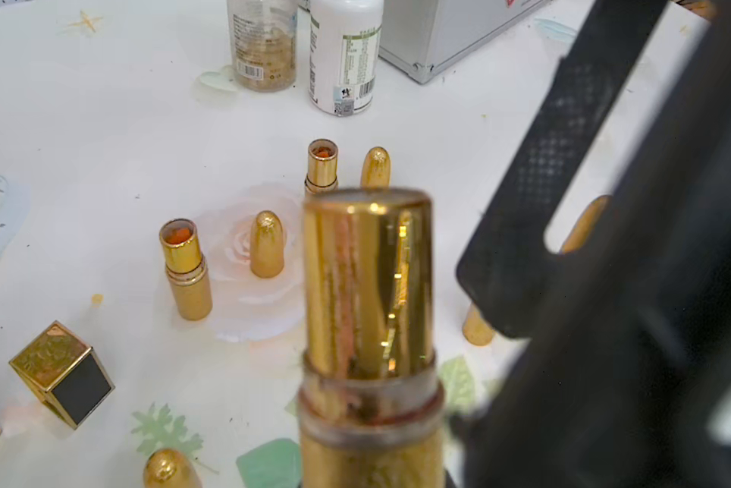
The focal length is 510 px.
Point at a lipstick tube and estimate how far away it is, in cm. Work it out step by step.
Location: (346, 357)
Edges: (300, 435), (442, 435)
Size in the image = 442 - 300 = 142 px
Physical size ≈ 1.8 cm
Depth = focal length · physical size / size in the image = 510 · 1.8 / 142 = 6.5 cm
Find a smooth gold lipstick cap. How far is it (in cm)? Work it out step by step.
Location: (266, 234)
Edges: (267, 210), (267, 277)
Size in the image = 277 - 210 = 67 px
Physical size ≈ 3.9 cm
Depth = focal length · physical size / size in the image = 510 · 3.9 / 67 = 29.7 cm
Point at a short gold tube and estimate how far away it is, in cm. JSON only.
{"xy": [180, 231], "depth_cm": 23.9}
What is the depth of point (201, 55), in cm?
42.7
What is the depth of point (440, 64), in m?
0.44
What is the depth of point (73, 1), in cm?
45.6
